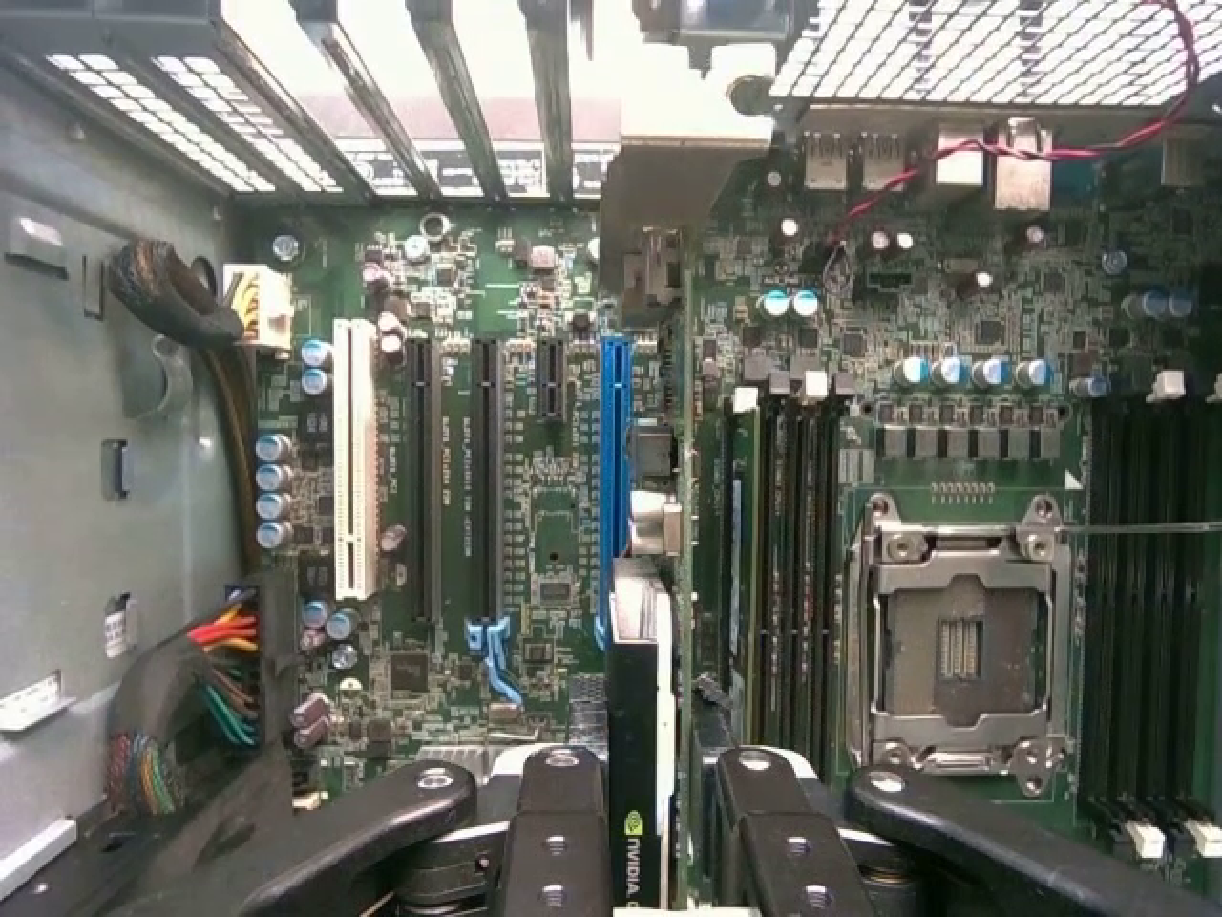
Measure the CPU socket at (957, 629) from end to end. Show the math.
Actual size ≈ 8.3 cm
Edge pixels: (956, 773), (959, 525)
Size in pixels = √((959 − 956)² + (773 − 525)²) = 248 px
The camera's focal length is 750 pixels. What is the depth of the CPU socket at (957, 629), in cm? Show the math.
Depth = focal length × actual size / size in pixels = 750 × 8.3 / 248 = 25.1 cm
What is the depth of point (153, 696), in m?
0.178
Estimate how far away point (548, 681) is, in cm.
24.7
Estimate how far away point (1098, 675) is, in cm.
25.2
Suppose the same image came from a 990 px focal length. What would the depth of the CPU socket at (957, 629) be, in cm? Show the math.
Depth = focal length × actual size / size in pixels = 990 × 8.3 / 248 = 33.1 cm
